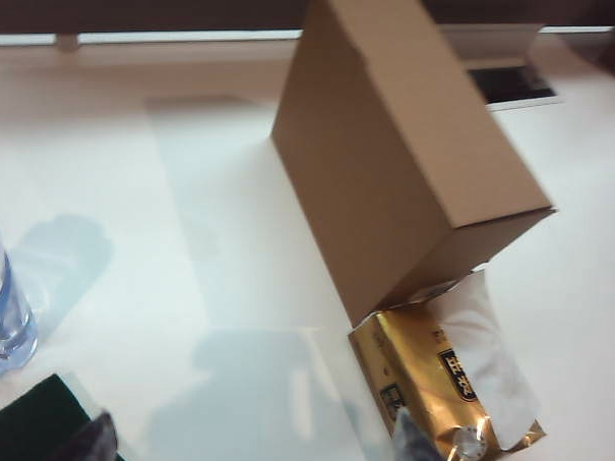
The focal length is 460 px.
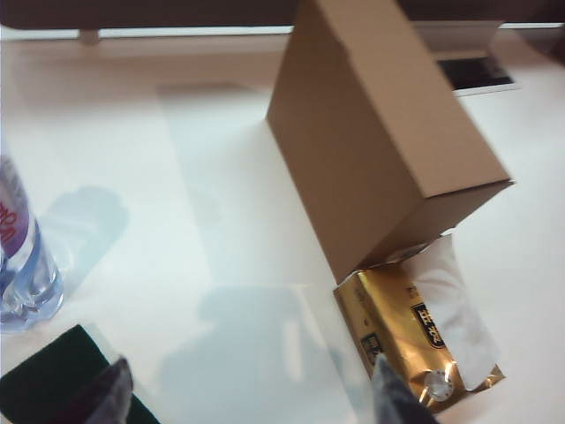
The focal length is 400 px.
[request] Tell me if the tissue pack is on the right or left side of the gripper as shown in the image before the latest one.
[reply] right
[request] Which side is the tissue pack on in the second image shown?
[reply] right
